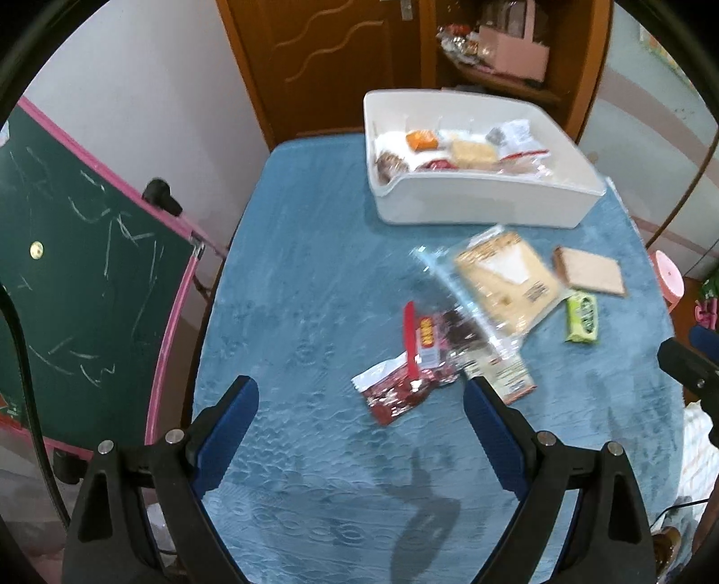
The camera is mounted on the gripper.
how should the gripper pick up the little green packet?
close the jaws gently on its sides so you don't crush what's inside.
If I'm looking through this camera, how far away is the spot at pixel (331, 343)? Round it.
That's 27 cm.
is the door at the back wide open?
no, the door looks shut.
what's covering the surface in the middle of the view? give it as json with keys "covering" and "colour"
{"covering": "cloth", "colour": "blue"}
